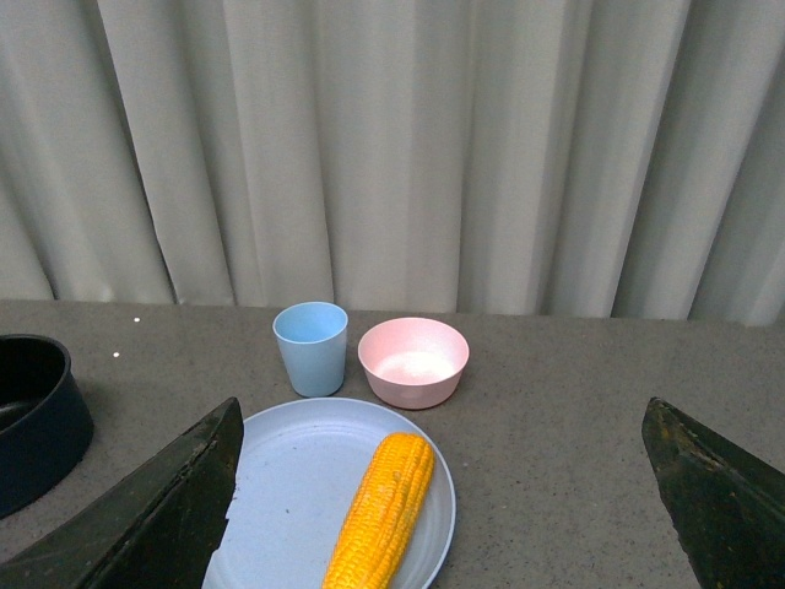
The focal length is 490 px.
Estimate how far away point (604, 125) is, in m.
0.57
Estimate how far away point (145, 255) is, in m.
0.66
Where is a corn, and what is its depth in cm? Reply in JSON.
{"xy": [385, 508], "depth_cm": 35.4}
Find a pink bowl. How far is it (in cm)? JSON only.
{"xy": [412, 356], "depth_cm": 58.5}
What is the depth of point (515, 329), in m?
0.64
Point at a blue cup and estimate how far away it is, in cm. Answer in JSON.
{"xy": [309, 330], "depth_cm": 54.8}
